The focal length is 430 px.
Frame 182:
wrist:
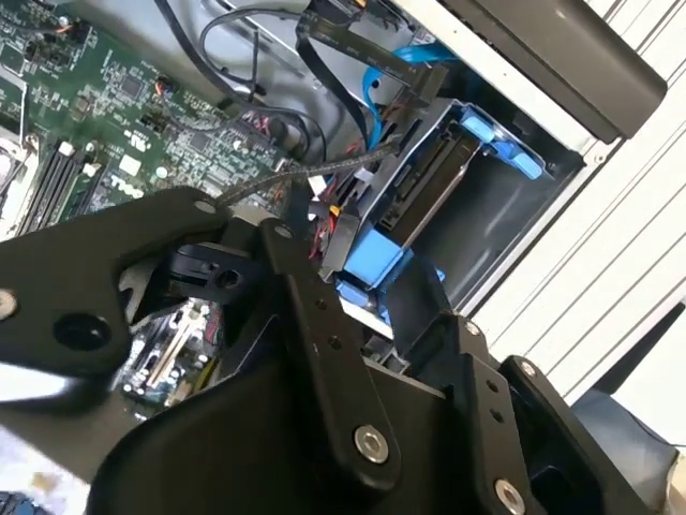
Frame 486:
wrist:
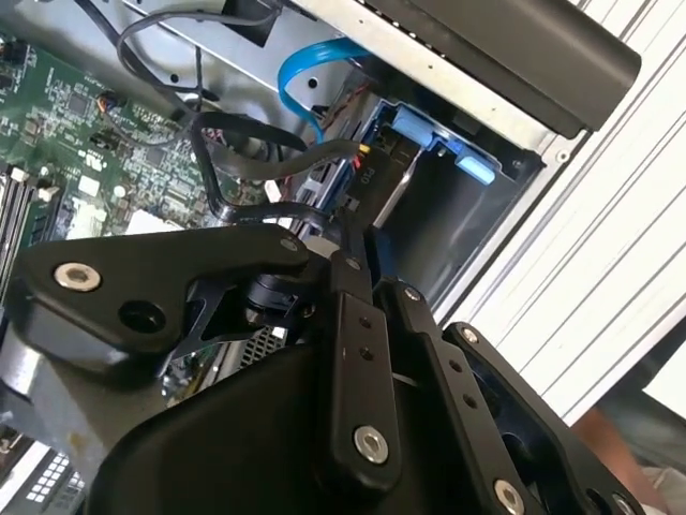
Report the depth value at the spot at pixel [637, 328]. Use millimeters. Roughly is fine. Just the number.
386
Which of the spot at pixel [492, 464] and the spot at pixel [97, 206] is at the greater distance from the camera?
spot at pixel [97, 206]
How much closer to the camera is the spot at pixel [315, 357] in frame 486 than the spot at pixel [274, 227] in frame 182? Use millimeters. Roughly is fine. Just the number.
27
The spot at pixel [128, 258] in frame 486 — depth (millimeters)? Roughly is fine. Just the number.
81
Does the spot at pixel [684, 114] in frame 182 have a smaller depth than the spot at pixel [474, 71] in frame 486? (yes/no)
no
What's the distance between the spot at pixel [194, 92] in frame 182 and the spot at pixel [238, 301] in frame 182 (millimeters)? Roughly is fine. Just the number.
261
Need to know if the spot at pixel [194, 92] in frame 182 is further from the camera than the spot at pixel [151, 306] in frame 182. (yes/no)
yes
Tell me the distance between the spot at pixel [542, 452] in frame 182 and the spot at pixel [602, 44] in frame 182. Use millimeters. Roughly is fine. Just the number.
170
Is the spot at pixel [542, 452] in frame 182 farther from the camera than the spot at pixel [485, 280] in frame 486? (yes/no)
no
